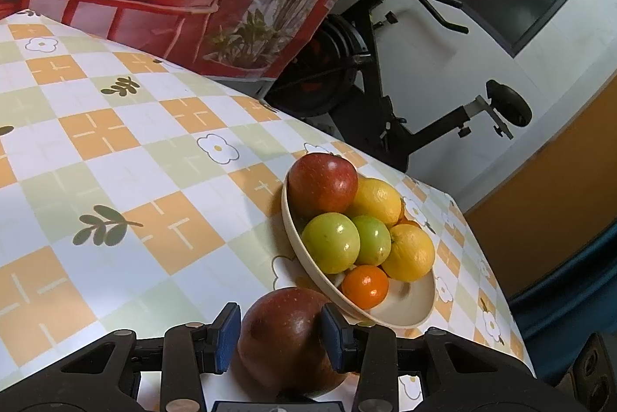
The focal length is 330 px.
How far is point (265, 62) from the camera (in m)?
1.116
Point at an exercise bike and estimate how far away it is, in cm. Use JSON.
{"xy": [315, 85], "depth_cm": 128.7}
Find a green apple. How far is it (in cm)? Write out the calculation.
Position in the image: (330, 237)
Edge pixels: (317, 216), (350, 267)
Size in pixels = sqrt((350 - 317)^2 + (267 - 216)^2) = 61 px
Actual size ≈ 4.7 cm
Depth = focal length * actual size / size in pixels = 330 * 4.7 / 61 = 25.4 cm
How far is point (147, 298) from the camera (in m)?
0.182
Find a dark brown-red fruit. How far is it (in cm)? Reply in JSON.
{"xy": [281, 351], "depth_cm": 14.4}
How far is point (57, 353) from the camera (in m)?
0.133
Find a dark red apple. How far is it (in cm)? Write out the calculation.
Position in the image: (323, 181)
Edge pixels: (287, 186), (357, 186)
Size in pixels = 357 - 287 = 70 px
Actual size ≈ 5.9 cm
Depth = focal length * actual size / size in pixels = 330 * 5.9 / 70 = 27.8 cm
